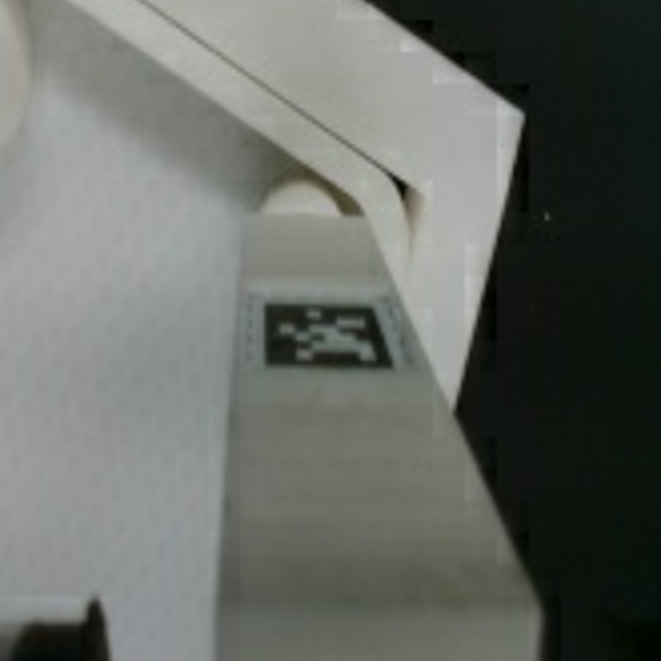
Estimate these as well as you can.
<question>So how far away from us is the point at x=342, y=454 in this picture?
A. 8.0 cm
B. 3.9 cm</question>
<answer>A</answer>
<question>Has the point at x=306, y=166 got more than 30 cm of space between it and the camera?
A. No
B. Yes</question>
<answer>A</answer>
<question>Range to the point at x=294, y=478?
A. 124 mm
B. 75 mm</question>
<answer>B</answer>
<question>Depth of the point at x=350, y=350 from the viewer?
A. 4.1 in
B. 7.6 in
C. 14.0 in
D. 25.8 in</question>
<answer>A</answer>
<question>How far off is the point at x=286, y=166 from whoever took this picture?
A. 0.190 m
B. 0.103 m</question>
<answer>A</answer>
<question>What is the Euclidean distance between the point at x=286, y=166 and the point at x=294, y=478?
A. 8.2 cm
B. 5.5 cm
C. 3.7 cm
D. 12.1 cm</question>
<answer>D</answer>
